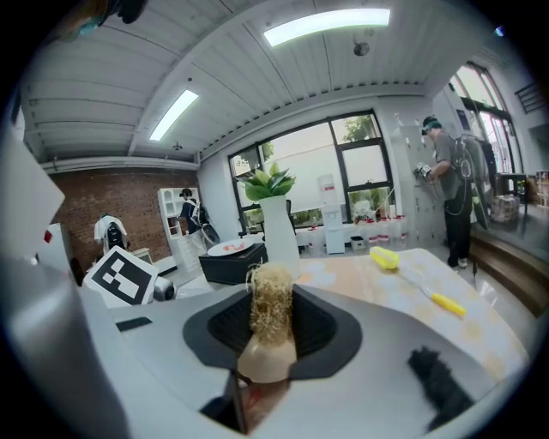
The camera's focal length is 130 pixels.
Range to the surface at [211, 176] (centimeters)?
328.9 cm
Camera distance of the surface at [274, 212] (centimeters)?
33.3 cm
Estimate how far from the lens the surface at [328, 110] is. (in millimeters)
1918 mm
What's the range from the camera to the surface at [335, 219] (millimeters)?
2009 mm
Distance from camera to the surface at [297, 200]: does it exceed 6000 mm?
no
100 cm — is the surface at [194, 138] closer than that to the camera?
no
